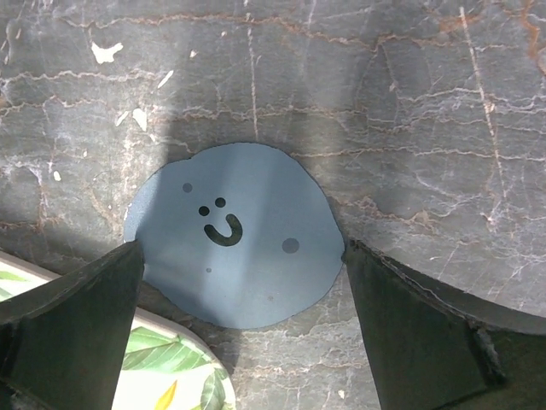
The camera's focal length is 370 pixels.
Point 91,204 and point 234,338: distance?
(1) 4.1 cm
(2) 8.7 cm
(2)
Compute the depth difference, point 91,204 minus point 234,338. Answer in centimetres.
-2.5 cm
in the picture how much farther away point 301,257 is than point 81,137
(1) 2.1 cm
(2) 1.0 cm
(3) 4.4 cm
(1)
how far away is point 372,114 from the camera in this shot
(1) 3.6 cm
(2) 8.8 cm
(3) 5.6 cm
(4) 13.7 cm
(4)
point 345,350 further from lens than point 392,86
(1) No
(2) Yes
(2)
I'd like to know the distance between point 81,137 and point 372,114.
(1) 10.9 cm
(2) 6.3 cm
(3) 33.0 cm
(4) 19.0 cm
(1)
